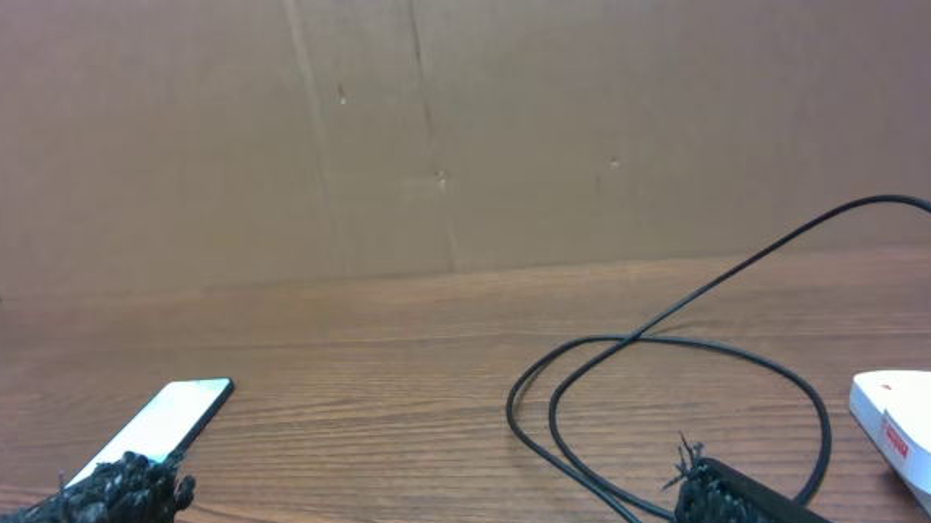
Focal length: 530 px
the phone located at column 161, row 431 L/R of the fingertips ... left
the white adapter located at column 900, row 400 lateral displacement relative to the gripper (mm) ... 263 to the right
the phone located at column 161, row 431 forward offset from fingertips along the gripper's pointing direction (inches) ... 11.0
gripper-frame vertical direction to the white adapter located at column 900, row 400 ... down
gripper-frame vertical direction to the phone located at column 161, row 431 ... down
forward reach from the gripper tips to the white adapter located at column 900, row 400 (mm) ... 171
